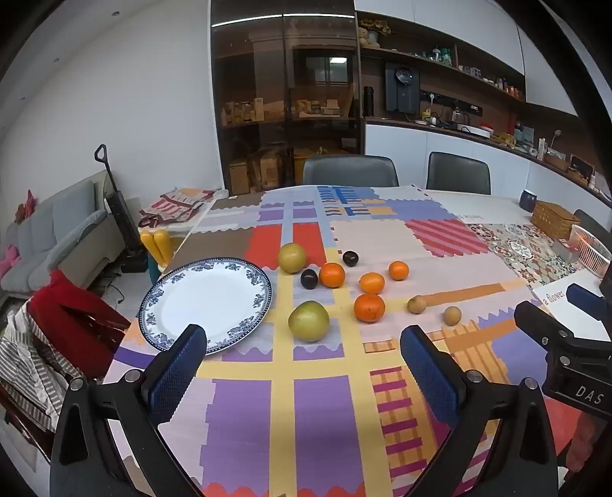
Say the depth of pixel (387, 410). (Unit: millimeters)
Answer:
Its depth is about 196 mm.
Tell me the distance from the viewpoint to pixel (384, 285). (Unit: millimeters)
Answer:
About 336 mm from the camera.
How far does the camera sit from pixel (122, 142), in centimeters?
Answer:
Its depth is about 129.3 cm.
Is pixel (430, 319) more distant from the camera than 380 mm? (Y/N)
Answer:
N
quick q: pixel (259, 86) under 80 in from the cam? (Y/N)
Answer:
Y
